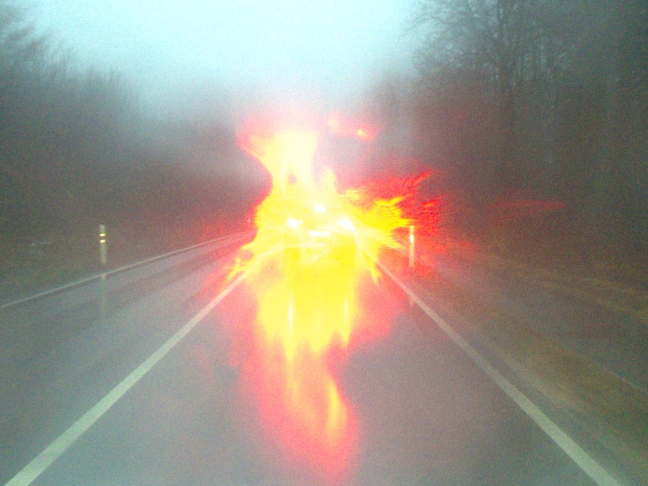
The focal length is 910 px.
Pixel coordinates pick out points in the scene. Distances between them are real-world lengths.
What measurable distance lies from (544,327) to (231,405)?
20.3 feet

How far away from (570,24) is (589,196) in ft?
31.0

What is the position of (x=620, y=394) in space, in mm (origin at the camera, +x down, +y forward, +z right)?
(1251, 7912, 2578)

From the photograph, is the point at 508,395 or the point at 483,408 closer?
the point at 483,408

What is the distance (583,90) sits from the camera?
35158 mm

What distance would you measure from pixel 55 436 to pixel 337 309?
50.7ft

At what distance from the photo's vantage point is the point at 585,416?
706 cm

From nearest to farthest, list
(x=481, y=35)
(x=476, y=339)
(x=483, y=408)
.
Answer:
(x=483, y=408), (x=476, y=339), (x=481, y=35)

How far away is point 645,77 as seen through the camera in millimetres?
25495

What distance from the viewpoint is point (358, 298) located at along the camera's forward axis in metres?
21.2

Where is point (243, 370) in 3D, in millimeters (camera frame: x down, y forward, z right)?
(1103, 8341, -735)

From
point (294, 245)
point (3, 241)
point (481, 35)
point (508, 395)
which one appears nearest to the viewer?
point (508, 395)

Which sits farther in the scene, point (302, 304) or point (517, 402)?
point (302, 304)

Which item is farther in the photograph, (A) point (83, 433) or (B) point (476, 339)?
(B) point (476, 339)

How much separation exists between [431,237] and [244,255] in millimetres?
5518

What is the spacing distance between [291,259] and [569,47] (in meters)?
10.2

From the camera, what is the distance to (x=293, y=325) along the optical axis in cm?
2128

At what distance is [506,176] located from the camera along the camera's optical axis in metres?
43.5

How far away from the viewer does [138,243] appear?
24591mm

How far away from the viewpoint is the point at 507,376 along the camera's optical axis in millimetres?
8209

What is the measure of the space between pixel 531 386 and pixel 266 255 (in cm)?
1315

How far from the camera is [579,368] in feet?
28.8

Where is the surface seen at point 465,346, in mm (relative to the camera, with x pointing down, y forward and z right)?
(1115, 10303, 1603)
